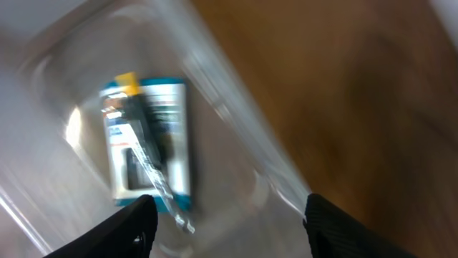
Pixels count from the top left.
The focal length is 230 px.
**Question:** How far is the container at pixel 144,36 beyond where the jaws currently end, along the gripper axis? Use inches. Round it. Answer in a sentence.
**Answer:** In the pointing direction, the distance still to close between the jaws and the container at pixel 144,36 is 9 inches.

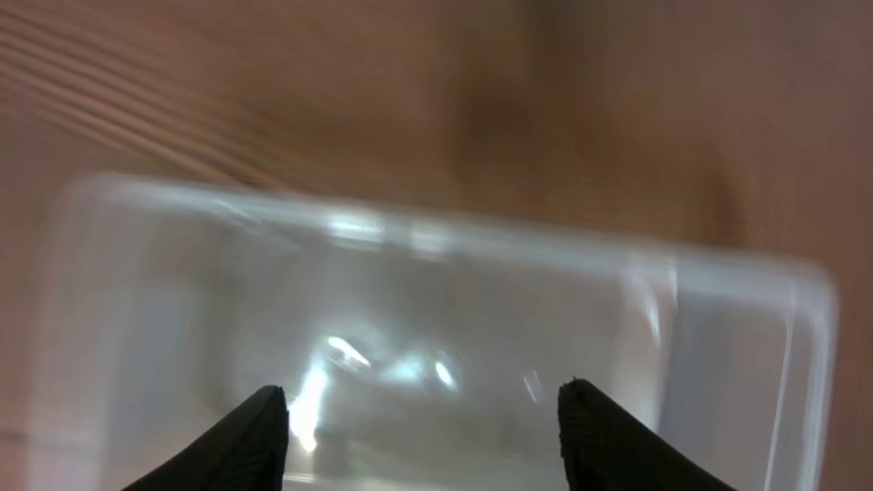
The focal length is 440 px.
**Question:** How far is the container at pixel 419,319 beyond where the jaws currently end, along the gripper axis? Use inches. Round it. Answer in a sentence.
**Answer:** In the pointing direction, the distance still to close between the jaws and the container at pixel 419,319 is 7 inches.

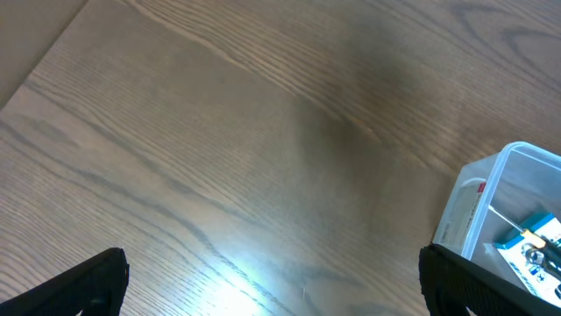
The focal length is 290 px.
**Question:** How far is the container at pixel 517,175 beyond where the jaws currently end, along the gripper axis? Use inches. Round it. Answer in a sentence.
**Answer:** In the pointing direction, the distance still to close between the jaws and the container at pixel 517,175 is 11 inches.

